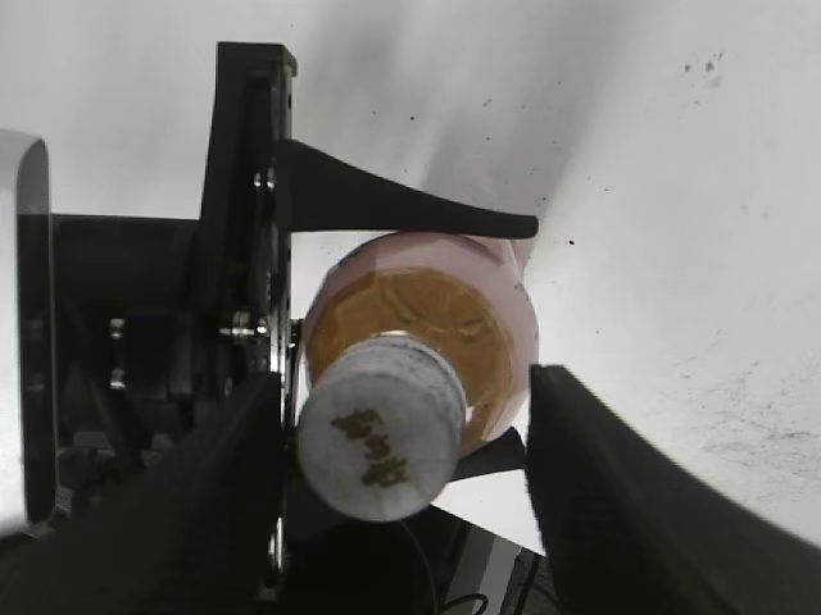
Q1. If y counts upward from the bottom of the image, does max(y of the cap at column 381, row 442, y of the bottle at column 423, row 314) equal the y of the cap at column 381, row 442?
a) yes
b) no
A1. b) no

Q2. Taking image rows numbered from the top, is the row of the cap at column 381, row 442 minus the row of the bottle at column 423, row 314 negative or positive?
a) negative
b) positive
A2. b) positive

